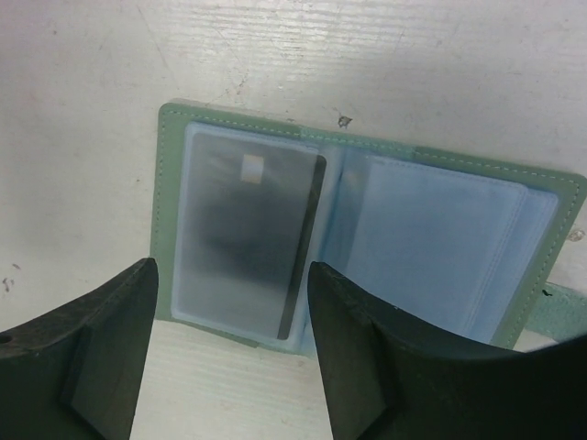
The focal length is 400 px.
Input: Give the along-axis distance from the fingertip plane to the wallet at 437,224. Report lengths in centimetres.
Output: approx. 1.4 centimetres
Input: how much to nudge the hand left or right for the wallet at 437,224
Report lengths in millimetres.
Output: right: 79 millimetres
